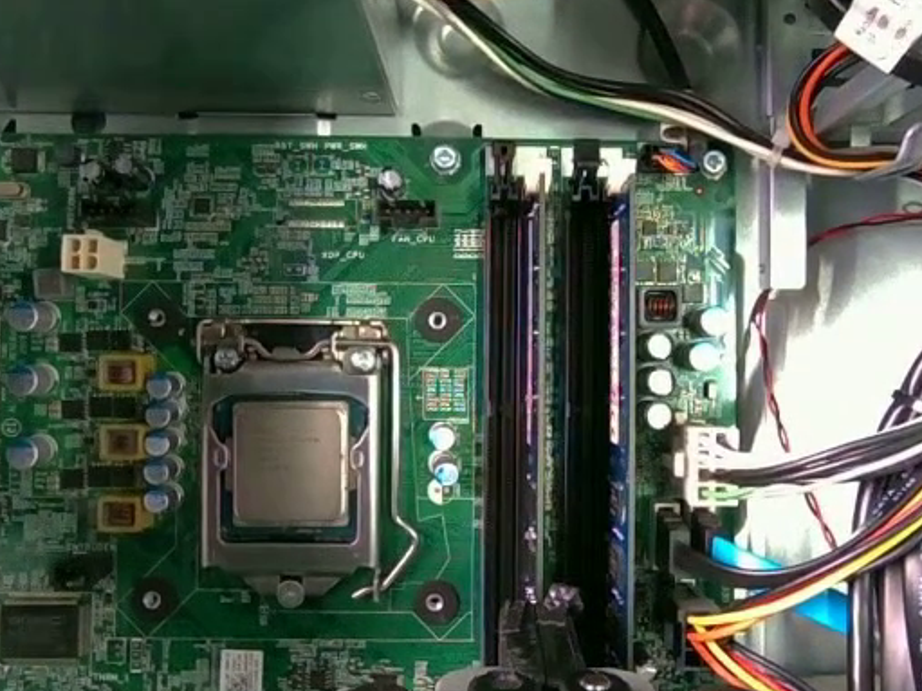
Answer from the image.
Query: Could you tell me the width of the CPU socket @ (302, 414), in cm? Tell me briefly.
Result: The true width of the CPU socket @ (302, 414) is 5.0 centimeters.
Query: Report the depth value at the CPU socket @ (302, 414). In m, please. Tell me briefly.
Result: The CPU socket @ (302, 414) has a depth from the camera of 0.186 meters.
